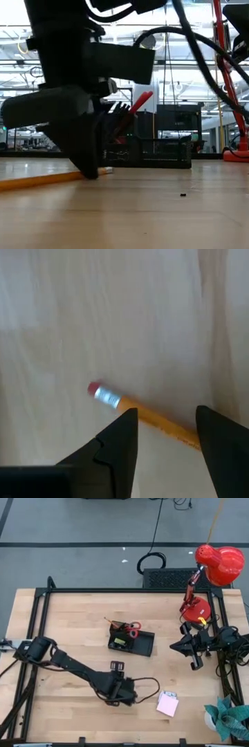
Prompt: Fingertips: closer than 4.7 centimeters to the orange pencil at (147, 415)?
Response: yep

